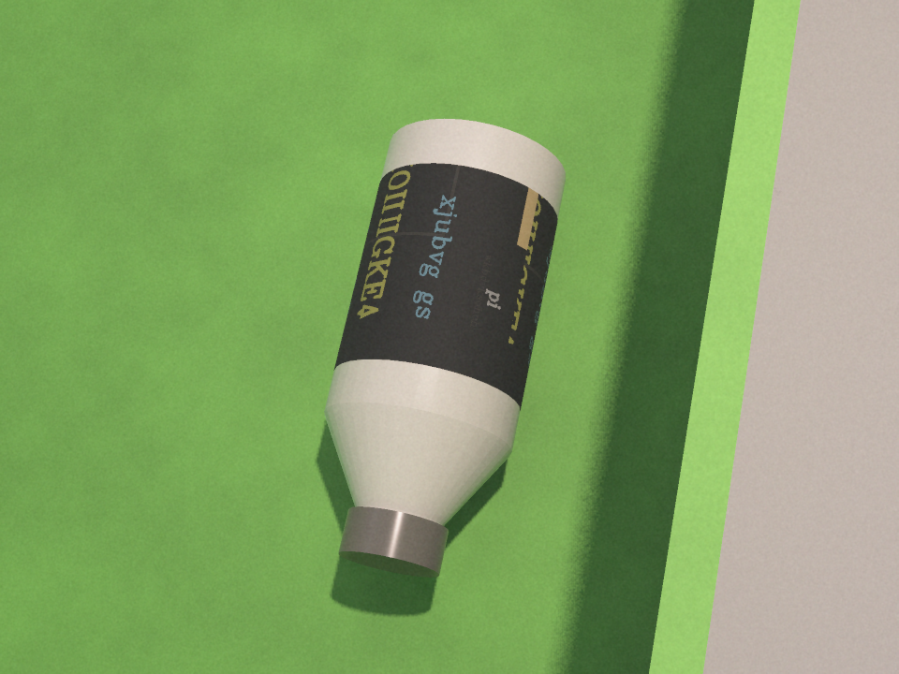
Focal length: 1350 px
Now find how far the bottle at [439, 333] is from the spot at pixel [189, 17]. (in m) Leave out the unit. 0.190
how far behind the bottle at [439, 333], depth-wise, is the spot at pixel [184, 432], in m? Leave out the unit. 0.062
How far away from the viewer does the spot at pixel [22, 390] sit, in m? Leave out the unit. 0.457
between the spot at pixel [445, 247] and the spot at pixel [189, 17] which is further from camera spot at pixel [189, 17]
At what distance from the camera does the spot at pixel [657, 351] appear, in m? Leave out the unit. 0.431
How far is the spot at pixel [185, 31] from where the picture was taken, in m? Leave out the unit. 0.497
